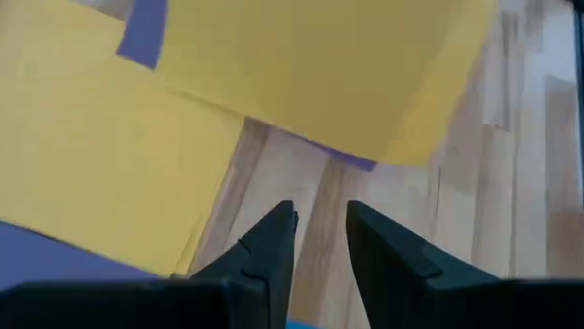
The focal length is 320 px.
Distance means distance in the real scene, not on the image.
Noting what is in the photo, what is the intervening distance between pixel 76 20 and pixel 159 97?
13.6cm

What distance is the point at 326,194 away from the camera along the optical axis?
1.106ft

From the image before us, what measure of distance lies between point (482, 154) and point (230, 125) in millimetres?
301

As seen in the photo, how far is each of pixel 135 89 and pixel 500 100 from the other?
0.45 metres

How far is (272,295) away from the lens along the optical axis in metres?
0.06

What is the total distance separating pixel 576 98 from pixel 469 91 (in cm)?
17.0

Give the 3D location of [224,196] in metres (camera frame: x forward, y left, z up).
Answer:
(0.319, 0.067, -0.032)

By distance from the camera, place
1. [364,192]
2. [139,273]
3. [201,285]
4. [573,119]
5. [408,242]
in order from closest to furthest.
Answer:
[201,285] → [408,242] → [139,273] → [364,192] → [573,119]

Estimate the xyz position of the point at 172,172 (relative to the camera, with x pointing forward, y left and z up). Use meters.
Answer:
(0.315, 0.117, -0.008)

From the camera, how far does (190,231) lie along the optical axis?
0.980 ft

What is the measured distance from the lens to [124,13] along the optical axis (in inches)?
14.68

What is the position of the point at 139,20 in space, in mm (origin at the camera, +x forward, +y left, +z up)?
(369, 177, 167)

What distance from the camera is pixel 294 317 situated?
292 mm

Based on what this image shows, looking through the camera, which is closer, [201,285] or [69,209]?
[201,285]

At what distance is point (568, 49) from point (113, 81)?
2.069 feet

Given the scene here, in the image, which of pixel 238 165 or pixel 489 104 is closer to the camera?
pixel 238 165

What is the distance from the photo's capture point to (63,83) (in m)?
0.33

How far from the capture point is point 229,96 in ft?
1.14

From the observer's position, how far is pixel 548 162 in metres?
0.40

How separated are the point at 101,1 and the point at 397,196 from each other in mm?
410

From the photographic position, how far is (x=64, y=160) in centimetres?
30.2

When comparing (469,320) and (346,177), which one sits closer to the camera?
(469,320)

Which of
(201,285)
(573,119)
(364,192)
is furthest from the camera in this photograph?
(573,119)
